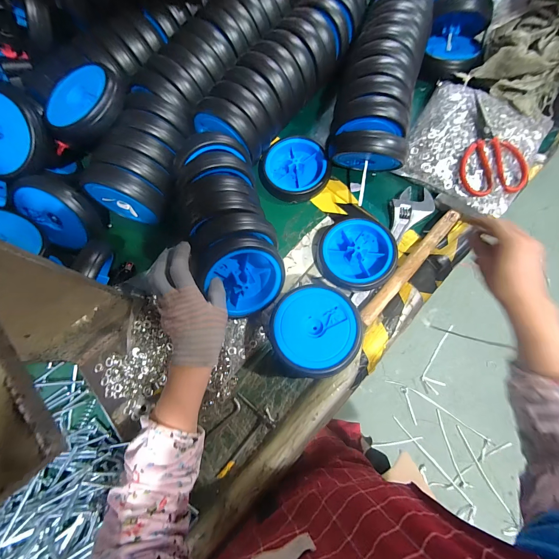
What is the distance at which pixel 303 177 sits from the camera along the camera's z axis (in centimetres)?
53.4

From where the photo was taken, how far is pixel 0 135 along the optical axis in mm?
414

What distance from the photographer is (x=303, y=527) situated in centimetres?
31.0

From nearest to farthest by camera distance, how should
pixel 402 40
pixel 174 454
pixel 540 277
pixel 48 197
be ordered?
pixel 174 454 → pixel 540 277 → pixel 48 197 → pixel 402 40

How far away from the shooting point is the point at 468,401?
102.6 cm

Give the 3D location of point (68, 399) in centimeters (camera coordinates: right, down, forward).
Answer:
(-34.2, 19.5, 43.8)

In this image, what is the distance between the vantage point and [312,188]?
527 millimetres

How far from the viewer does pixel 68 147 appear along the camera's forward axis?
0.472 meters

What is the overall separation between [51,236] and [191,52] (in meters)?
0.400

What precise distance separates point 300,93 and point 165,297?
44.6cm

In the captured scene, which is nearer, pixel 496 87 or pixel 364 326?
pixel 364 326

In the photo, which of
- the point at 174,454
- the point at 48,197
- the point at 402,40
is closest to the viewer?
the point at 174,454

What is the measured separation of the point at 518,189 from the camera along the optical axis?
48.2 cm

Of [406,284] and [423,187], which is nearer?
[406,284]

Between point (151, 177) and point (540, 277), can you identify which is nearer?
point (540, 277)

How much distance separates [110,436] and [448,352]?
3.739 ft

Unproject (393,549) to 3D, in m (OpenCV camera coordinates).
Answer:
(0.099, 0.233, 0.233)

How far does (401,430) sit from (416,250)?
0.864 metres

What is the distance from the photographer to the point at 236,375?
445 mm

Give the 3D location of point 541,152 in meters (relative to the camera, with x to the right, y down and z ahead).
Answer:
(0.535, -0.260, 0.550)

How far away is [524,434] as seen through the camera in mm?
339

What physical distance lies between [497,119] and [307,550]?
716 millimetres

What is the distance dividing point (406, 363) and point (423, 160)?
0.835 m
